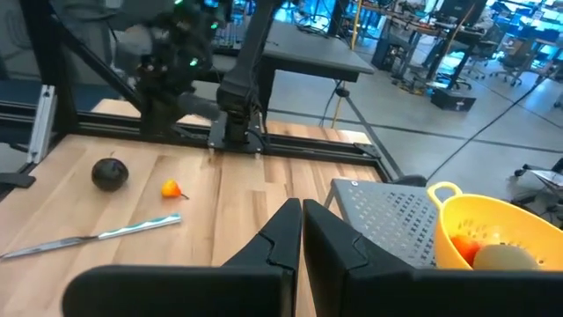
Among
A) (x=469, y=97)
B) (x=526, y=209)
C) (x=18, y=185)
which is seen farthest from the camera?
(x=469, y=97)

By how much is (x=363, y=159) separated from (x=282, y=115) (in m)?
2.189

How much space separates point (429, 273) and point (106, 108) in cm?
83.3

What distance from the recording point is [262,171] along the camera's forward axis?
64.6 cm

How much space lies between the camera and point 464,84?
4.618m

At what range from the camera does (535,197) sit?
233.5 centimetres

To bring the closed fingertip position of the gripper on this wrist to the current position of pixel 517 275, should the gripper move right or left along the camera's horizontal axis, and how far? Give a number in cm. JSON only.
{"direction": "right", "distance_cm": 1.8}

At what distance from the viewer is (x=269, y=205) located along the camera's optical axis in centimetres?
56.0

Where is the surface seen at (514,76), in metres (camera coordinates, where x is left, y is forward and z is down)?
(-4.374, 5.243, -1.559)

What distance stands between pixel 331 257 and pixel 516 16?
6422 millimetres

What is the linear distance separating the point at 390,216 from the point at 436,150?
9.681ft

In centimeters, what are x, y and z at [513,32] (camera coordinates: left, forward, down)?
(-391.0, 470.9, -213.1)

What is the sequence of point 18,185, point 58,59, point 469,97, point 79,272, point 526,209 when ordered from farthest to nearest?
point 469,97 > point 526,209 > point 58,59 > point 18,185 > point 79,272

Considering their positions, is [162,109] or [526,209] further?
[526,209]

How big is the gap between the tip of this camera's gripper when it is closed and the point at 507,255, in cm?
25.1

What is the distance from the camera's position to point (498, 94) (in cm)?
515.0

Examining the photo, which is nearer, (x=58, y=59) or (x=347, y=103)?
(x=58, y=59)

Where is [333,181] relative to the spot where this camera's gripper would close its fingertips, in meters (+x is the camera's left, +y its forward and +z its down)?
(-0.067, 0.294, 0.012)

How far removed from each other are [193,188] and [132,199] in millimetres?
107

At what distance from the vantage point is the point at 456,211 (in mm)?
305

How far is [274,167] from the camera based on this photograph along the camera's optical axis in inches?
26.14

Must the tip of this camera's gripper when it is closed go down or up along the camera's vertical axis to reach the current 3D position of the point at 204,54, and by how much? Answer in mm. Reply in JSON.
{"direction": "up", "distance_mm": 166}

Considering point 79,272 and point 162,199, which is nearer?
point 79,272

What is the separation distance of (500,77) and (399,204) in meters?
6.803

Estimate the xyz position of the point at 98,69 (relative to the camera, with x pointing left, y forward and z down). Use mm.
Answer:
(349, 547, -176)

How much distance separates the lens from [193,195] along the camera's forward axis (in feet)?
1.767

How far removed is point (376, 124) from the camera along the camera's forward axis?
3.160 m
